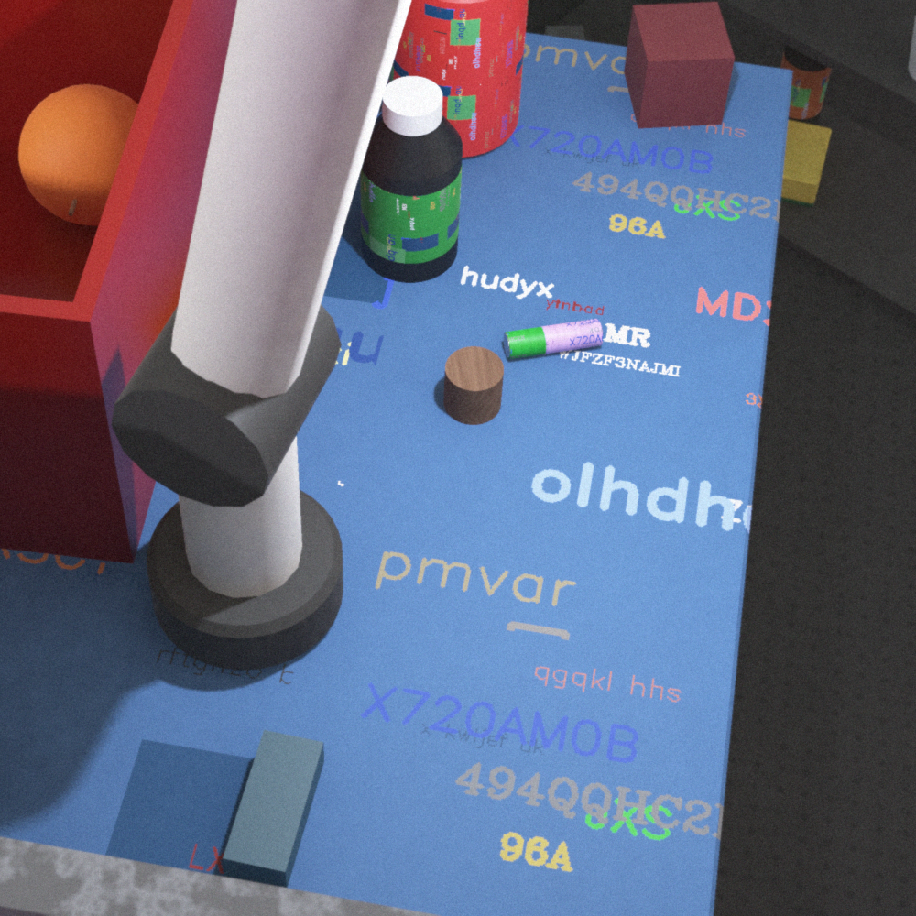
Q: the depth at the battery at pixel (552,338) in centimetres? Leave out the unit.
A: 96
Q: What's the depth of the block at pixel (274,809) in this frame in centimetres? Leave out the unit.
A: 78
Q: Range to the cylinder at pixel (473,385) in centimetres? Leave out the unit.
A: 92
Q: What is the depth value of the point at (138,79) in centimetres? Leave out the unit.
A: 102
Q: Of the point at (757,668) and the point at (387,855), is the latter farther from the camera? Reply YES or NO.
A: NO
Q: which is nearer, the point at (54,833) or the point at (536,29)
A: point at (54,833)
